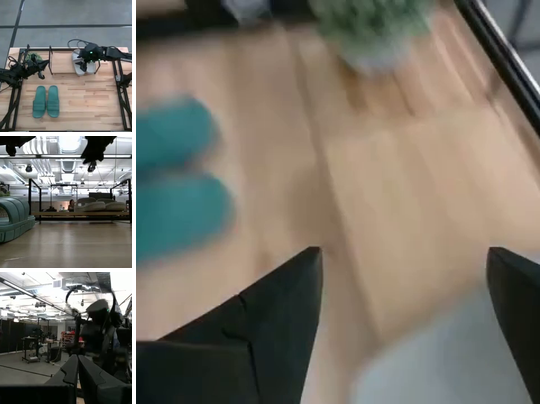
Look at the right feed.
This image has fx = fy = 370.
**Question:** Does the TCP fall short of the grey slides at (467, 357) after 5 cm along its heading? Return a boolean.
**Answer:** True

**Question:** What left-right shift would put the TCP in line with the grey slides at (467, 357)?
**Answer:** 5.3 cm right

